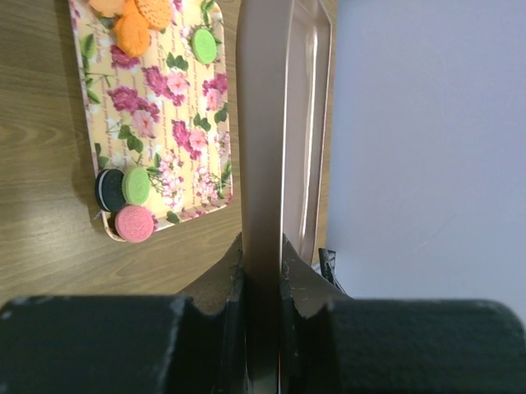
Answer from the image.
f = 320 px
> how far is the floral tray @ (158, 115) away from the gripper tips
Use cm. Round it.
31
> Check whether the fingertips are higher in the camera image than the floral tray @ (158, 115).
no
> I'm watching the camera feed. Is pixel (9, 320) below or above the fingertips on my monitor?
below
